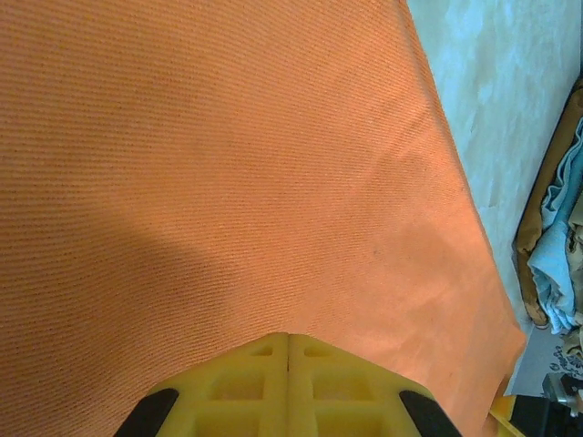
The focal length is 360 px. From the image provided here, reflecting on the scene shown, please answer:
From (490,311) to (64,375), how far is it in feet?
1.280

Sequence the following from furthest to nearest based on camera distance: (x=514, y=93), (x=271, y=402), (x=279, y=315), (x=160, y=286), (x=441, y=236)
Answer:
1. (x=514, y=93)
2. (x=441, y=236)
3. (x=279, y=315)
4. (x=160, y=286)
5. (x=271, y=402)

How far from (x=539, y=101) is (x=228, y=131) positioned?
368 millimetres

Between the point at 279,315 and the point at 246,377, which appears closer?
the point at 246,377

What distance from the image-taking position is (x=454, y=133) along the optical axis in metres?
0.225

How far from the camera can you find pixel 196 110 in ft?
0.331

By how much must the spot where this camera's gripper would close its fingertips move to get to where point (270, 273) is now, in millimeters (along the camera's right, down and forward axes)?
(-7, -15, 41)

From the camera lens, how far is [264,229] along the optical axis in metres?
0.129

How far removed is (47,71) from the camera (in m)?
0.075

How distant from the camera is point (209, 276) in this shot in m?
0.114

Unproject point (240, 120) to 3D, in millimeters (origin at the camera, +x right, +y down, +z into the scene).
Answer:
(-14, -31, 112)

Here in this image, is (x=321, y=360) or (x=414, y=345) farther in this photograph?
(x=414, y=345)

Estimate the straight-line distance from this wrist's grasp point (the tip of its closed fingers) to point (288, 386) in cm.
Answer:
2.8

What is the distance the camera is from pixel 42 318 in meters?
0.084

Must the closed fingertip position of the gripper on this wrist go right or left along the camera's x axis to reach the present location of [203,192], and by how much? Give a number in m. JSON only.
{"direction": "left", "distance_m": 0.025}

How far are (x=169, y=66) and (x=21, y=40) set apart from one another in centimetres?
3.2

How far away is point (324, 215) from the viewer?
0.148m

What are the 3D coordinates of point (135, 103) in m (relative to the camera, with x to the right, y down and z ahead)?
(-0.037, -0.029, 0.089)

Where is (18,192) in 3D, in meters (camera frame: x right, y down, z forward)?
(-0.057, -0.006, 0.076)

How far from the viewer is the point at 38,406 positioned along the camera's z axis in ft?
0.288

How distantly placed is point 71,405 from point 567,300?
55.0cm

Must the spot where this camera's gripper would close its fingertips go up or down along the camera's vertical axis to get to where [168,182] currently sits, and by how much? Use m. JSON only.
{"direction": "up", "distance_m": 0.045}

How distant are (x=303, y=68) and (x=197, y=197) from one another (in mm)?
60

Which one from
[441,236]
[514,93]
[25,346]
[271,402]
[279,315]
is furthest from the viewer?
[514,93]

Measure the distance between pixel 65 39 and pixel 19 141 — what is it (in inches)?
0.94

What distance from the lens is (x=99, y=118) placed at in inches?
3.29

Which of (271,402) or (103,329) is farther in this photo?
(103,329)
